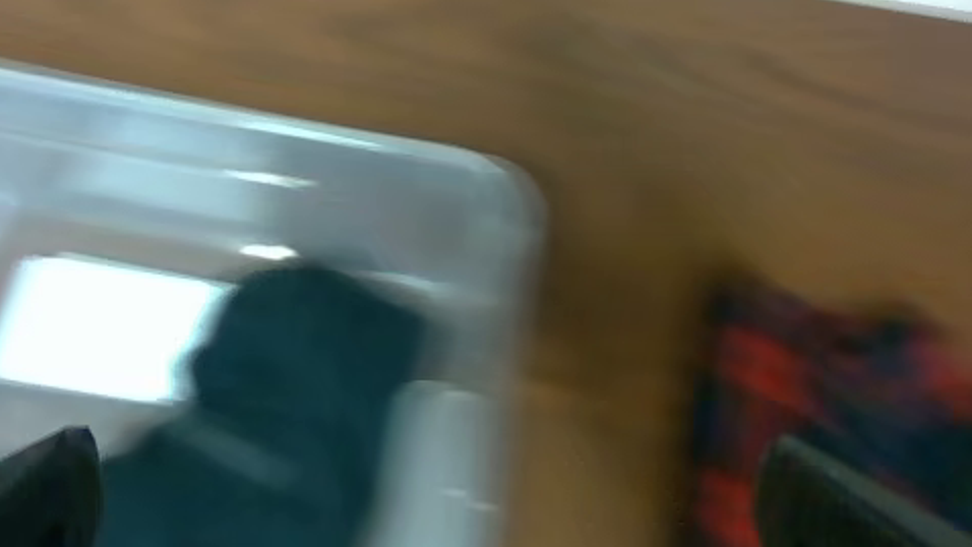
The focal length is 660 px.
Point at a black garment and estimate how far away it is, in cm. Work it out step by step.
Position in the image: (236, 493)
Endpoints: (163, 427), (372, 493)
Span in pixels = √((372 - 163)² + (493 - 427)²) = 219 px
Actual span ≈ 11.7 cm
Depth = focal length · actual span / span in pixels = 660 · 11.7 / 219 = 35.3 cm
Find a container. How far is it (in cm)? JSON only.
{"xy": [19, 202], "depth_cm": 38.7}
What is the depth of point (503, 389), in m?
0.380
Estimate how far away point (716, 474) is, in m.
0.348
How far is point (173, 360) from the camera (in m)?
0.362
